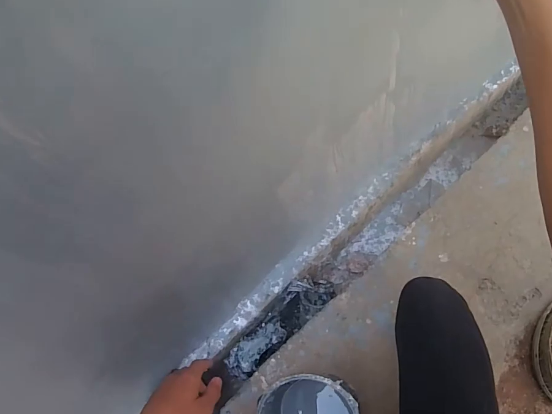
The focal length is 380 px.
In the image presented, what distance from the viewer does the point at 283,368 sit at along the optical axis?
787 millimetres

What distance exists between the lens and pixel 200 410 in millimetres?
352

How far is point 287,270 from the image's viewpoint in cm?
87.7

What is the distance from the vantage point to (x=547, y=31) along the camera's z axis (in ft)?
0.724

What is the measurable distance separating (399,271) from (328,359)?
10.09 inches

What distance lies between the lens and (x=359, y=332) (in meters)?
0.783

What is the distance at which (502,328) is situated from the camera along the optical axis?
0.687 meters

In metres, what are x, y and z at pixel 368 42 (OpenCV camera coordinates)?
(0.127, -0.255, 0.526)

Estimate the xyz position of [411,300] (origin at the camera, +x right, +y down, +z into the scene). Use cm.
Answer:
(23.0, 16.2, 60.2)

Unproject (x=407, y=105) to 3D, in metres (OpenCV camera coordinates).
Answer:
(0.287, -0.234, 0.795)

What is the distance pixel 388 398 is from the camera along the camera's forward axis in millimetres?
715

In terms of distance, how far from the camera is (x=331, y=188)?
0.828 metres

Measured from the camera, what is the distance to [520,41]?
0.820 feet

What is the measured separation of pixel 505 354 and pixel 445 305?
0.303m
